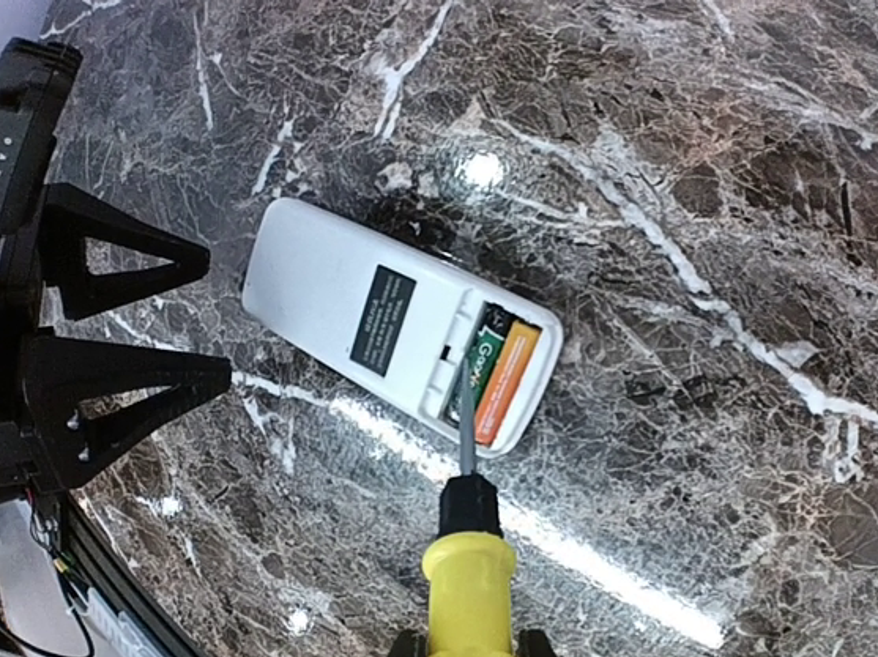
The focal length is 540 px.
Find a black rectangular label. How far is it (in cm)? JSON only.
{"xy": [388, 298], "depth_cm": 18.5}
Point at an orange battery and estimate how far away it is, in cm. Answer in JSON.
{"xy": [522, 339], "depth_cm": 17.3}
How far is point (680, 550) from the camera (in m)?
0.173
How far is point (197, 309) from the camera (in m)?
0.256
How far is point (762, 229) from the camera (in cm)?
14.8
